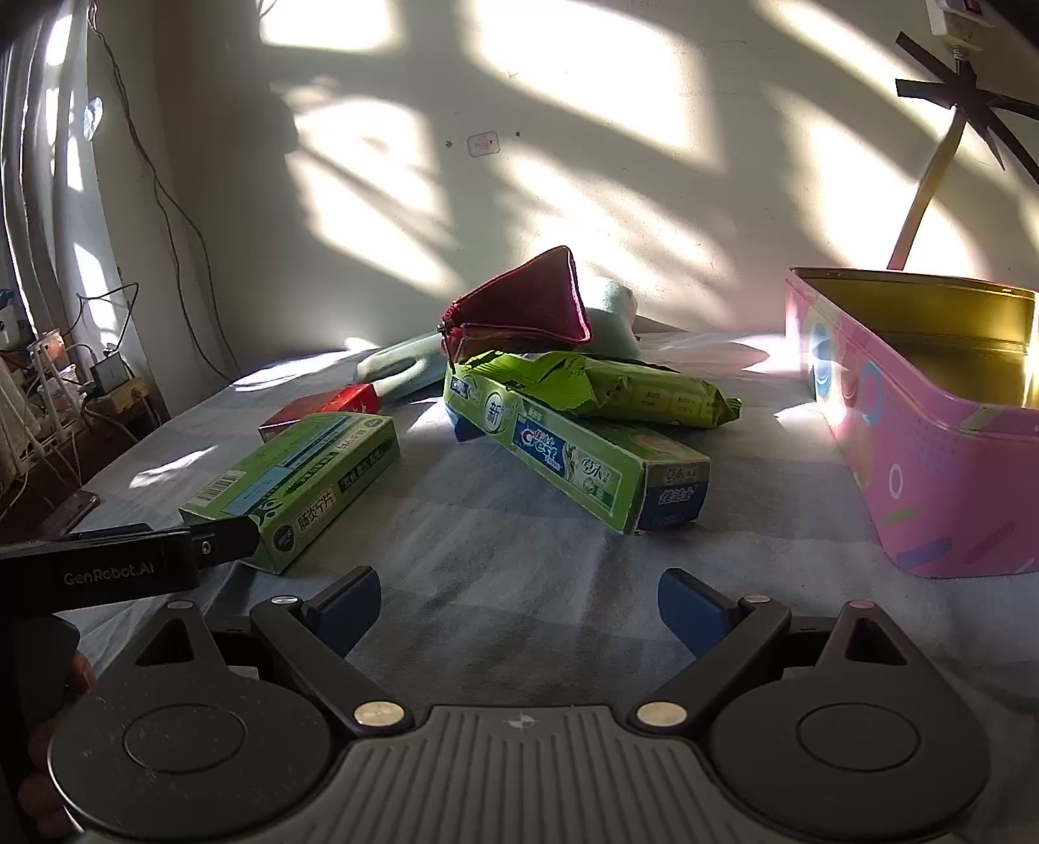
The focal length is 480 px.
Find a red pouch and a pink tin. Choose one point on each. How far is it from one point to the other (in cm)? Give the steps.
Red pouch: at (528, 309), depth ≈ 22.5 cm
Pink tin: at (914, 376), depth ≈ 12.6 cm
Difference across the image ≈ 14.1 cm
Depth difference = 22.5 - 12.6 = 9.9 cm
Distance = √(difference across the image² + depth difference²) = √(14.1² + 9.9²) = 17.2 cm
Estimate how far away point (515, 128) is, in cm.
38.9
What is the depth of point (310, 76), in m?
0.404
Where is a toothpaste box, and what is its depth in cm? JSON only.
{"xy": [297, 482], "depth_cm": 23.1}
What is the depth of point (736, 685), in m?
0.064
